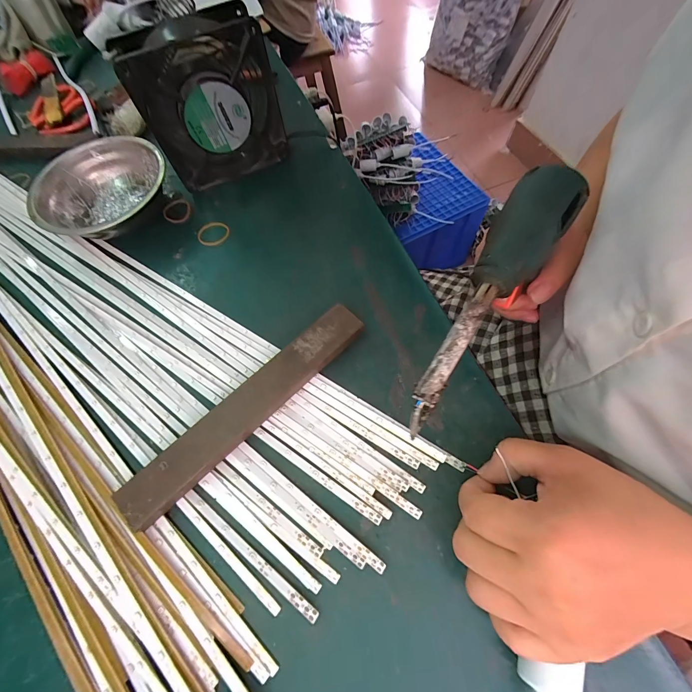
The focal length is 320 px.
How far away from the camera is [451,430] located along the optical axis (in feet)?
0.770

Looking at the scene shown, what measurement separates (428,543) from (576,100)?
159.2 cm

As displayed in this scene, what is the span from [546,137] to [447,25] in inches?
33.36

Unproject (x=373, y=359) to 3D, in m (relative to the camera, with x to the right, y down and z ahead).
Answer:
(0.022, 0.011, 0.261)

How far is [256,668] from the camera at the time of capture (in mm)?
183

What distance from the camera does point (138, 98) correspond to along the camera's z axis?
0.265 metres

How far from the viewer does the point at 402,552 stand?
0.205m

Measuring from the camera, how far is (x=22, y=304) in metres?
0.294

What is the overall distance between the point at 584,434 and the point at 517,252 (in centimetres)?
13.6

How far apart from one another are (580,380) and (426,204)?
2.869 feet

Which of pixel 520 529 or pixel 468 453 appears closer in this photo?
pixel 520 529

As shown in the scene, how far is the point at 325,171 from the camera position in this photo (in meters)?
0.351

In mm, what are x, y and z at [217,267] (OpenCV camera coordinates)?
(-125, -76, 310)

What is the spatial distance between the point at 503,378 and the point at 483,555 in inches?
7.80

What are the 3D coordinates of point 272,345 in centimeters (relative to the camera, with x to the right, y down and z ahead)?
(-6.2, -0.1, 26.8)

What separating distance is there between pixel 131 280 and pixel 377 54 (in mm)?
2511

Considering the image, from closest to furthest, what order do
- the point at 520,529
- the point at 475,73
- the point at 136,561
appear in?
the point at 520,529, the point at 136,561, the point at 475,73

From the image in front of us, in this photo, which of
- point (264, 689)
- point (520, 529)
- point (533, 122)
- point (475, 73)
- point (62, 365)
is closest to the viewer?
point (520, 529)

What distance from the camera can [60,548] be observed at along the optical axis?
0.667ft

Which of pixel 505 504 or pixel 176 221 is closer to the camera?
pixel 505 504

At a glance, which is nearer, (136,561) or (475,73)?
(136,561)

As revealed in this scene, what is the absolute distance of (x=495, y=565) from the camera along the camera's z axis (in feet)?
0.543

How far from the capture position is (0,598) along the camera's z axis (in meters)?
0.204
